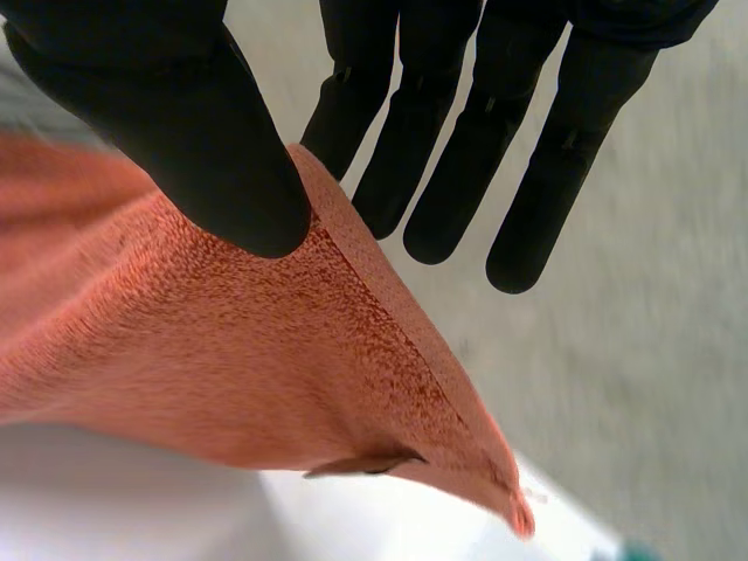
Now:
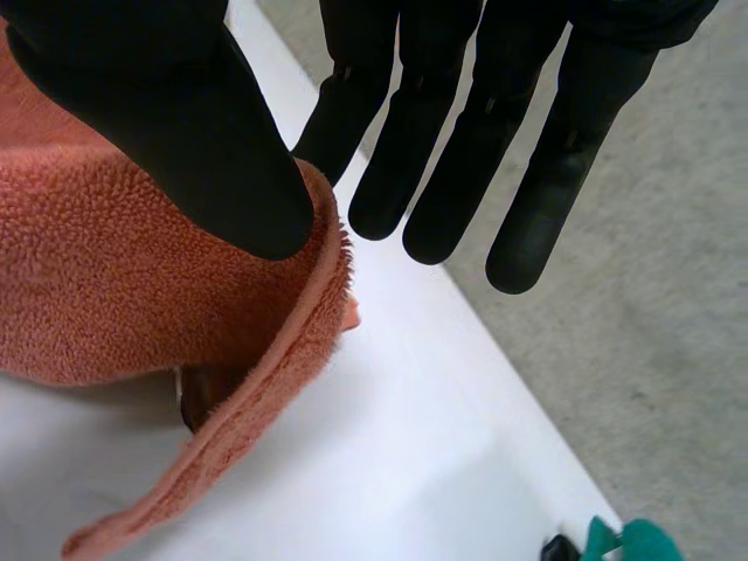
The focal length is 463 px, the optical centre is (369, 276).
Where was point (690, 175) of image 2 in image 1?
[575, 232]
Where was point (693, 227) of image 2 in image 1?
[593, 272]
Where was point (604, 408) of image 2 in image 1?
[581, 448]
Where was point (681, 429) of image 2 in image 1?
[650, 448]
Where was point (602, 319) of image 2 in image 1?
[551, 369]
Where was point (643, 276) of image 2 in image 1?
[570, 323]
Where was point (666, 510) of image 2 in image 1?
[668, 528]
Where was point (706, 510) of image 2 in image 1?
[699, 517]
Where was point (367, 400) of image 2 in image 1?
[359, 515]
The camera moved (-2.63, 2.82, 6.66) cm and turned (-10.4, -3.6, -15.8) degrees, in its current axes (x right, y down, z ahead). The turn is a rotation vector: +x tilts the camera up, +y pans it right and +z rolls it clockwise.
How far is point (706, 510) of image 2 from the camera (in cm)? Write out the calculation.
In image 1: (699, 517)
Lens distortion: small
Without the rotation = (699, 517) rotated by (10.4, 3.6, 15.8) degrees = (647, 505)
Parallax in x = 647 − 706 = -59 px
Pixels from centre = 647 − 369 = 278 px
Depth = (focal length × move right − pixels from centre × move ahead) ÷ parallax = (463 × (-2.63) − 278 × 6.66) ÷ (-59) = (-1217.69 − 1851.48) ÷ (-59) = -3069.17 ÷ (-59) = 52.0 cm
